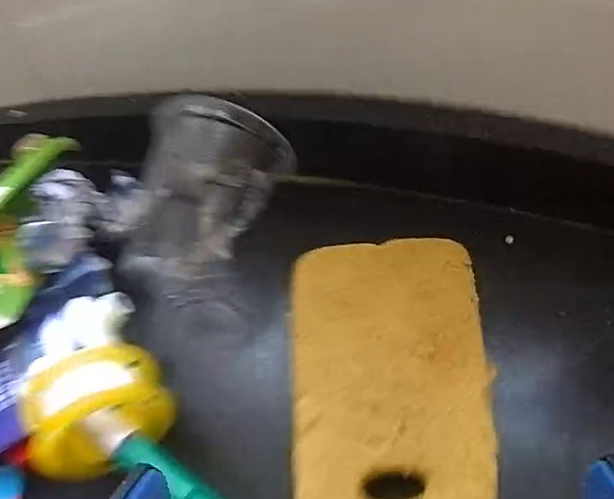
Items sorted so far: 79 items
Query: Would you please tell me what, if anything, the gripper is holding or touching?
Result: The gripper does not appear to be holding anything.
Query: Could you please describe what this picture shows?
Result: The picture shows a dark surface with a flat tan piece with a hole in it, a clear plastic cup, and a blurry jumble of colourful items on the left, including something yellow with a green stick-like part.
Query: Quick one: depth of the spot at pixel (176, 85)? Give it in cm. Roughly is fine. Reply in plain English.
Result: About 25 centimetres from the camera.
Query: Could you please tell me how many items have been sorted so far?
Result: So far, 79 items have been sorted.
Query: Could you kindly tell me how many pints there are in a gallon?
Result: Eight pints.
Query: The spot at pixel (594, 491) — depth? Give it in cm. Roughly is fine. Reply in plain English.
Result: Somewhere near 9 centimetres.
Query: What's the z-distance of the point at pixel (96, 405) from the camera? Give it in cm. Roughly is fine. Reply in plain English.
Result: 16 centimetres.
